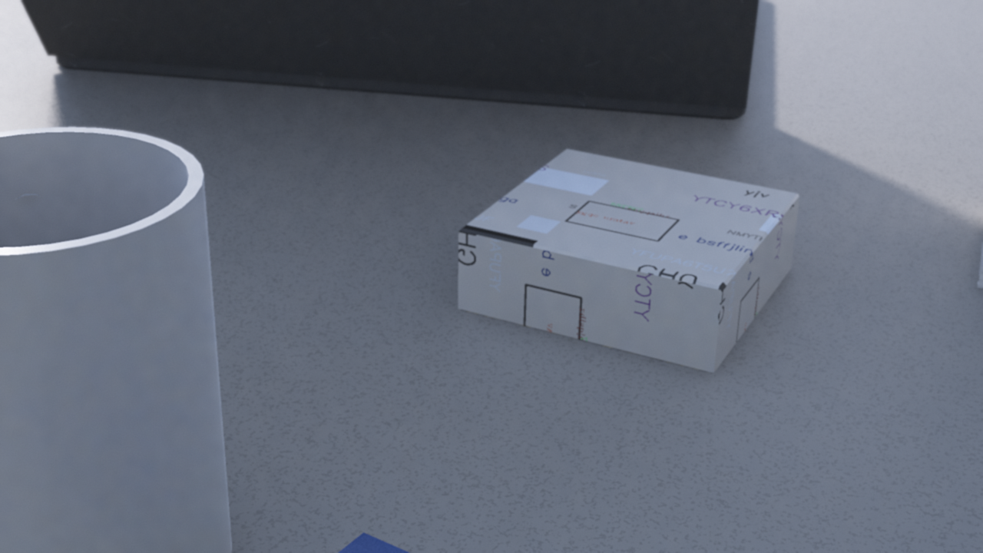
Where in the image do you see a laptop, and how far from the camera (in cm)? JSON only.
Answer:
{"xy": [429, 48], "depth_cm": 61.0}

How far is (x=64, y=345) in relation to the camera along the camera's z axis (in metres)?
0.27

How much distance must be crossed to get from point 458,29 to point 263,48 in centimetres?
9.4

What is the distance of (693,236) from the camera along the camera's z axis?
1.415 ft

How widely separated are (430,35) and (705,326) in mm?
247

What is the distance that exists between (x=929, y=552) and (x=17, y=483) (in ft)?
0.69

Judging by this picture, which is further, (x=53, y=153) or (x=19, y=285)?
(x=53, y=153)

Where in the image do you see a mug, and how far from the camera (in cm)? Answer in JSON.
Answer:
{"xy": [107, 348], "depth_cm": 27.0}

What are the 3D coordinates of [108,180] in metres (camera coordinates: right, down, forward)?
(-0.087, -0.022, 0.318)

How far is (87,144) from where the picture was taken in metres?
0.32

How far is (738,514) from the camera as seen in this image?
1.147 feet

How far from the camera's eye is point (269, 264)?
474 mm

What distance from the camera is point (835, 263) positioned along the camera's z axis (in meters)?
0.48

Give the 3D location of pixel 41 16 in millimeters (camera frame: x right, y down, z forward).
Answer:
(-205, -119, 636)

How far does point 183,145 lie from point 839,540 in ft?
1.11

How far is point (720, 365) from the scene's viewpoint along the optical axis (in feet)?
1.37

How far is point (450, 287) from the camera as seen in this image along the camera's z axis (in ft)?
1.51

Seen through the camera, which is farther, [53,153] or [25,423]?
[53,153]

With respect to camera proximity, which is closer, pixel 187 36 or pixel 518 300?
pixel 518 300
